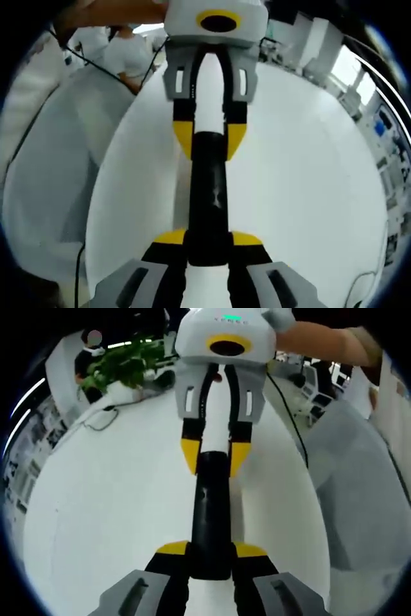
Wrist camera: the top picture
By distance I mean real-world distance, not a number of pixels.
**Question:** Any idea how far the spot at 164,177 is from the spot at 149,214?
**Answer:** About 0.058 m.

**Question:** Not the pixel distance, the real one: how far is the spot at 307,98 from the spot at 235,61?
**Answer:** About 0.523 m.

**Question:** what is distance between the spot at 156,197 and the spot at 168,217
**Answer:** About 0.032 m.

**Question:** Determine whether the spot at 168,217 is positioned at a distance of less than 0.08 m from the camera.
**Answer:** Nope.

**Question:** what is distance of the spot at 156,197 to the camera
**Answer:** About 0.176 m.

